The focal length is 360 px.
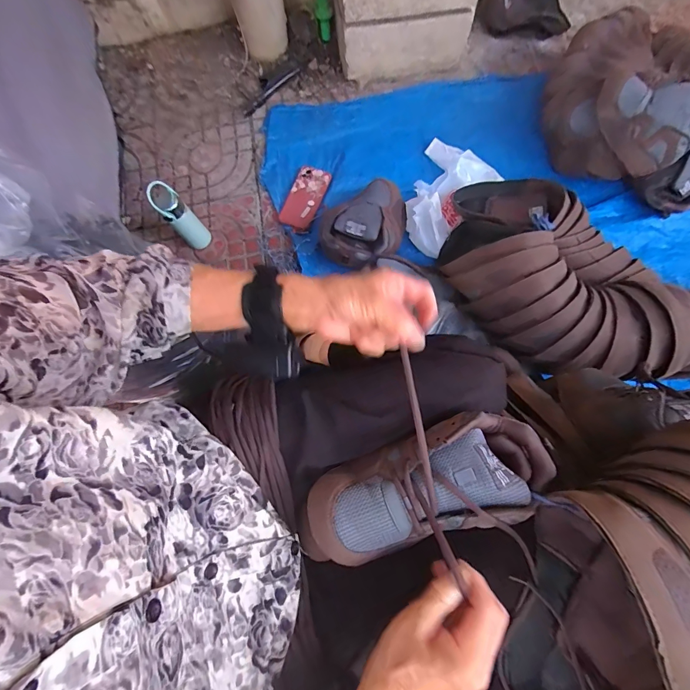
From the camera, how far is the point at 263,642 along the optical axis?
296 mm

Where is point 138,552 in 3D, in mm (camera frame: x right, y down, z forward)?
(-132, 133, 230)

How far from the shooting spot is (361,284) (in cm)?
31.4

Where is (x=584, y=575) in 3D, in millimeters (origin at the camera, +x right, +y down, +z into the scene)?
(216, 208, 322)

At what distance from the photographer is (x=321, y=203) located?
904 mm

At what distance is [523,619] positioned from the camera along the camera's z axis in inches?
12.93

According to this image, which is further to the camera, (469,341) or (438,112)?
(438,112)

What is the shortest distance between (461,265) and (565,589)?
52.7 cm

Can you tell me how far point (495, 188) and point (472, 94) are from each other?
0.350 meters

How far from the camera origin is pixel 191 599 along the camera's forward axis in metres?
0.274

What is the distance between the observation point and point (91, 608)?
0.626 ft

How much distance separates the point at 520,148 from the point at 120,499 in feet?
3.294

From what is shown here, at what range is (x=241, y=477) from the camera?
13.66 inches

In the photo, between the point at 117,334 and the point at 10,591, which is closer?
the point at 10,591

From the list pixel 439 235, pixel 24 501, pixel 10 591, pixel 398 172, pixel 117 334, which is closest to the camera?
pixel 10 591

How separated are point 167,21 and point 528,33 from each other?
3.415ft

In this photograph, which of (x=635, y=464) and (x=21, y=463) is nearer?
(x=21, y=463)

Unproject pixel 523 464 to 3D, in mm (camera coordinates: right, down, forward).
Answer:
(177, 118, 357)

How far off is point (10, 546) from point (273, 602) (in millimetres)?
209

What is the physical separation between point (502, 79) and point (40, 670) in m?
1.284

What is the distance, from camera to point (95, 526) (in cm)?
21.1

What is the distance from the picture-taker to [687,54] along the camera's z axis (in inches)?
31.62

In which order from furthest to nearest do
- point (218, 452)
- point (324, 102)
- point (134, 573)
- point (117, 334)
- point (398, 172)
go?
1. point (324, 102)
2. point (398, 172)
3. point (218, 452)
4. point (117, 334)
5. point (134, 573)
